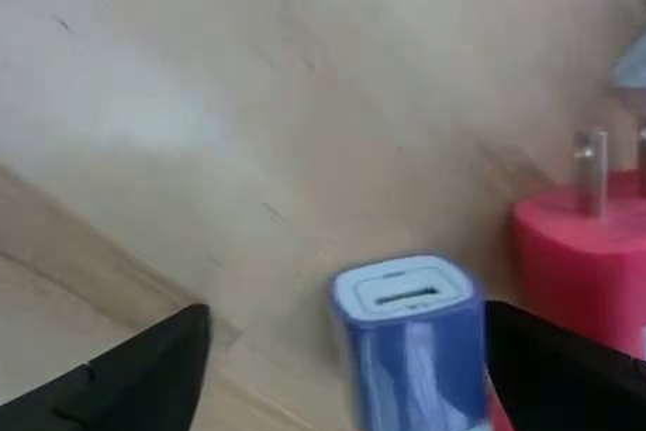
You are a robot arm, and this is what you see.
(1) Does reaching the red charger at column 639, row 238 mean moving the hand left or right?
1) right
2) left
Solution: 1)
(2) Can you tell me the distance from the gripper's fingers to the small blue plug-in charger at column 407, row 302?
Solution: 2.2 cm
